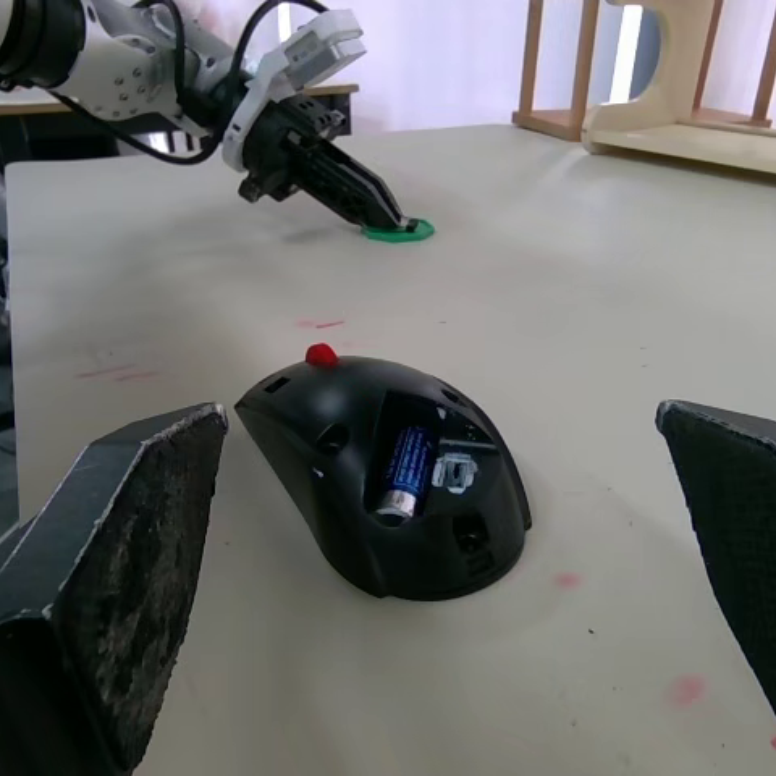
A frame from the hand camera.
Operator: Estimate the battery's real width, not how big it looks in the image.
Robot: 1.1 centimeters
